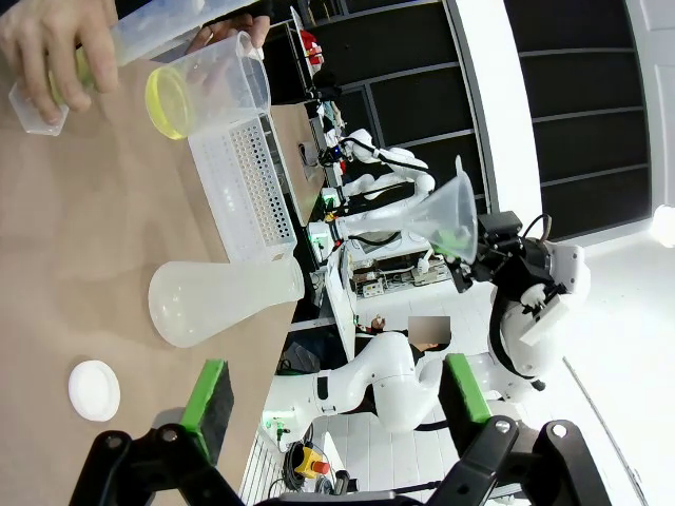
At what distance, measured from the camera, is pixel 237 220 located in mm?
644

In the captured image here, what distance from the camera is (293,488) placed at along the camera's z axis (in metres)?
0.939

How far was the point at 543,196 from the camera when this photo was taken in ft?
14.108

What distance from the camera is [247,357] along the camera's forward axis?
2.007 feet

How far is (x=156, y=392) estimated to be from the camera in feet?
1.181

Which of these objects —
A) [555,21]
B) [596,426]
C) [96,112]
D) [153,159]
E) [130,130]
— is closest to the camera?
[96,112]

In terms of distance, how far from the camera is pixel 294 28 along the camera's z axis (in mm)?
3486

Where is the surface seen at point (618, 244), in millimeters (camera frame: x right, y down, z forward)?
(4011, -228, 4361)

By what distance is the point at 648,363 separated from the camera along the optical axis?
2592 millimetres

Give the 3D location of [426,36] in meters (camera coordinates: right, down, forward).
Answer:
(1.000, -2.458, 3.614)

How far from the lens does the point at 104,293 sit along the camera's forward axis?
0.320 meters

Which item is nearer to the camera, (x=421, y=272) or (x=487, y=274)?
(x=487, y=274)

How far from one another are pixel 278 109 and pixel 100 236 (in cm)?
165.0

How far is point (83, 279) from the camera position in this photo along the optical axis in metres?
0.294

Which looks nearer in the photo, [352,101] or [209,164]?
[209,164]

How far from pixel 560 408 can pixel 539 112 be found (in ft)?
10.671

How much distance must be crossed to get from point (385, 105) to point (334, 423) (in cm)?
336.9

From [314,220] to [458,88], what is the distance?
2835 millimetres

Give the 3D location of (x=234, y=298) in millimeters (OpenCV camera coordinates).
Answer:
(-107, 41, 396)

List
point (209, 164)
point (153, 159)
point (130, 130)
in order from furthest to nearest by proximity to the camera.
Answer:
point (209, 164), point (153, 159), point (130, 130)

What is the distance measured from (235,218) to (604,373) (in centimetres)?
353.1

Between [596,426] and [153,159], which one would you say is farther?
[596,426]

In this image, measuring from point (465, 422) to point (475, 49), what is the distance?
4.362 metres
